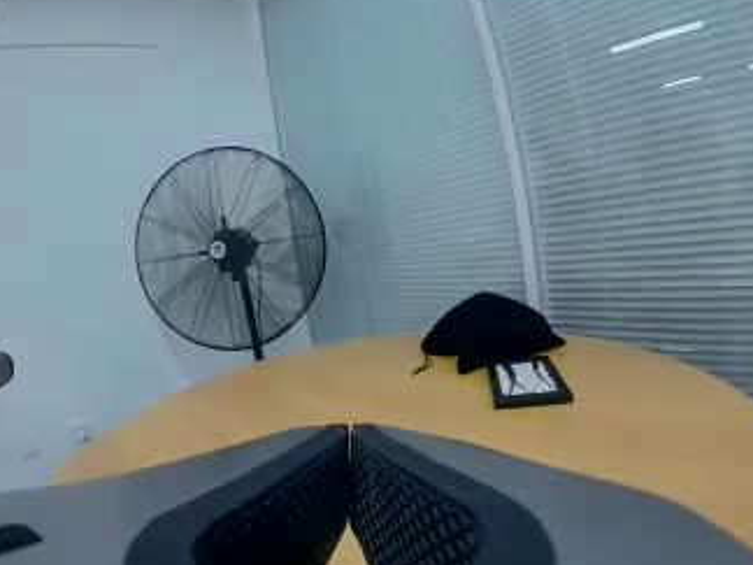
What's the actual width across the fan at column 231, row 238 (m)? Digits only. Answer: 0.7
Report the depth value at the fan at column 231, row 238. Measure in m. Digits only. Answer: 1.3
